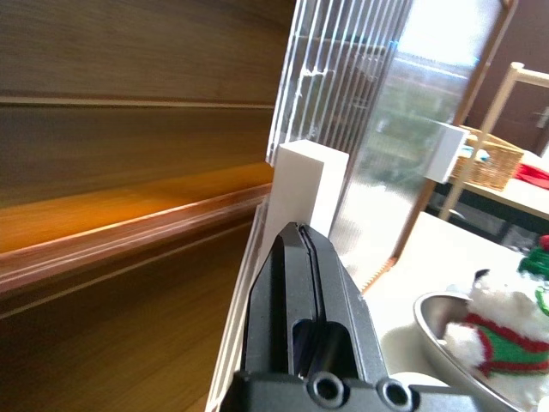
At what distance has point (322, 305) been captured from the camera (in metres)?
0.07

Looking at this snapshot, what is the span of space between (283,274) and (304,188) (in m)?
0.04

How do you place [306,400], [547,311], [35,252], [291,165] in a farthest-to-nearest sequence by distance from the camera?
[547,311] → [35,252] → [291,165] → [306,400]

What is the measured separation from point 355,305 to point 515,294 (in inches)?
10.69

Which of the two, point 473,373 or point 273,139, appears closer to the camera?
point 273,139

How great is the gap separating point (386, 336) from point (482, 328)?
0.285 feet

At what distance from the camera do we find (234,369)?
0.541 feet

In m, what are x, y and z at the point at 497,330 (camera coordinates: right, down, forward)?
(0.187, 0.103, 0.280)

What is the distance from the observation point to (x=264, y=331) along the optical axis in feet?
0.22

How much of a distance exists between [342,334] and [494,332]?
286 millimetres

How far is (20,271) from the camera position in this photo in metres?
0.15

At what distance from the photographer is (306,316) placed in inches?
2.68

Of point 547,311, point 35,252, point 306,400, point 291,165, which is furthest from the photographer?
point 547,311

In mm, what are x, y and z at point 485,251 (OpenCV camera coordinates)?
(383, 82, 610)

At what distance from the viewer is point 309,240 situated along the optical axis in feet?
0.33

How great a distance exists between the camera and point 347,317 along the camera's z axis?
0.230 ft

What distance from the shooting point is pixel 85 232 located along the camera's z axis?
0.18 m

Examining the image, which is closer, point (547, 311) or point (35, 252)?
point (35, 252)

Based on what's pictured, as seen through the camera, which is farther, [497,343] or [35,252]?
[497,343]

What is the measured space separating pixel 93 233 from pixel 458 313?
1.155 ft

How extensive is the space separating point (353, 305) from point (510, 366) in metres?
0.28

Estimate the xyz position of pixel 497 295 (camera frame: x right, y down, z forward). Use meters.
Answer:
(0.190, 0.076, 0.286)

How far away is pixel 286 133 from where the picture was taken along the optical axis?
12.5cm
